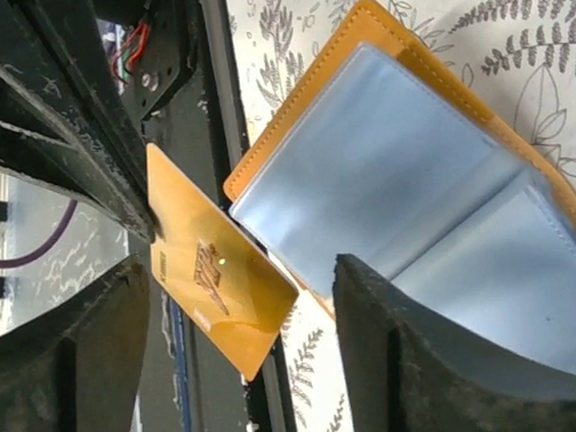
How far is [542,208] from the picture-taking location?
0.551ft

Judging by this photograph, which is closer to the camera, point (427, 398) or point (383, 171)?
point (427, 398)

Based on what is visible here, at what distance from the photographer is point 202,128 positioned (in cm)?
35.0

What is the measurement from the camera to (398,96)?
0.579 feet

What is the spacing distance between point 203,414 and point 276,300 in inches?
7.54

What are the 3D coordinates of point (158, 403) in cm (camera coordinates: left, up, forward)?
(8.1, -11.5, 35.5)

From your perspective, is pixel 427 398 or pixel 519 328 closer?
pixel 427 398

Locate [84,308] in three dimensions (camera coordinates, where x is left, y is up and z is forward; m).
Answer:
(0.037, -0.017, 0.102)

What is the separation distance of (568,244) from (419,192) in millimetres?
48

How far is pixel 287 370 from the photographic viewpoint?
0.275 meters

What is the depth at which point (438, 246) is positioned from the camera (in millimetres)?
196

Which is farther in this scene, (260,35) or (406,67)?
(260,35)

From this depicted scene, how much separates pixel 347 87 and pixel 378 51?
0.046 feet

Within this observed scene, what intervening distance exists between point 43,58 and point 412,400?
13.5 cm

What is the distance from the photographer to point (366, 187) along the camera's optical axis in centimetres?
19.9

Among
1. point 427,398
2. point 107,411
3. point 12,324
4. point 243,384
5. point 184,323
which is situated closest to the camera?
point 427,398

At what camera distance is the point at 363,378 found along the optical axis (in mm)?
117

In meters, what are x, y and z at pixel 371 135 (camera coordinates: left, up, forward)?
(-0.026, 0.026, 0.187)

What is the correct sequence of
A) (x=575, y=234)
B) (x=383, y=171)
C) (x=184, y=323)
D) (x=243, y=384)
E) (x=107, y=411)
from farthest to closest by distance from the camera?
(x=184, y=323) → (x=243, y=384) → (x=383, y=171) → (x=575, y=234) → (x=107, y=411)

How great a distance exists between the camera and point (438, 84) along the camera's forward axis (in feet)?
0.599

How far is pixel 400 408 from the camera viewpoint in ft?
0.294

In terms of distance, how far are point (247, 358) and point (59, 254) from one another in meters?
0.426

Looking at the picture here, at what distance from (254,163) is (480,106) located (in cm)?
8.3
